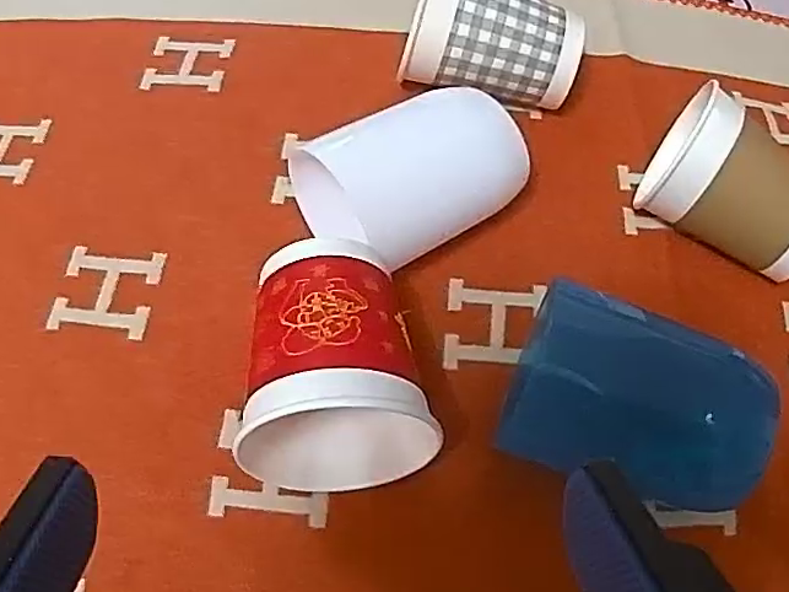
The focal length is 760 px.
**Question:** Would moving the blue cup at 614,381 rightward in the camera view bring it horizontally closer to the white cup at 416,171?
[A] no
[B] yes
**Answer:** A

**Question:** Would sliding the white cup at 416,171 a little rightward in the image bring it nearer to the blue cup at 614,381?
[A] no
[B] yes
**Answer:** B

